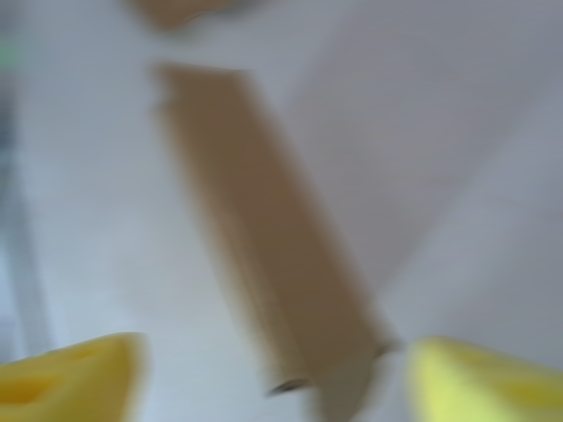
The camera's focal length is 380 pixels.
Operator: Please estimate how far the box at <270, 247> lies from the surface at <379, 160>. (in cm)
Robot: 23.4 centimeters
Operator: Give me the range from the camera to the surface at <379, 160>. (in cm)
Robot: 35.1 centimeters
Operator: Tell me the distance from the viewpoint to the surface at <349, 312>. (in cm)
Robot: 15.0 centimeters
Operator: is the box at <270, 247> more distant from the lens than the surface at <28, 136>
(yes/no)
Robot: no
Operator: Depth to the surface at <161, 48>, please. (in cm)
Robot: 39.5 centimeters
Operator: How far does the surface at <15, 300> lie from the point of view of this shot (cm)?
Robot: 31.2 centimeters
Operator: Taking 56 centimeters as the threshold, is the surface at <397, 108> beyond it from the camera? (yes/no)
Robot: no
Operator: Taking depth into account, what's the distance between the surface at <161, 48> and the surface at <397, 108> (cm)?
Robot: 24.8 centimeters
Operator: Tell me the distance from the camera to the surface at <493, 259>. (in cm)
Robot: 32.0 centimeters
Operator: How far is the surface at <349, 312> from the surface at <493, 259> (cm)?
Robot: 22.8 centimeters
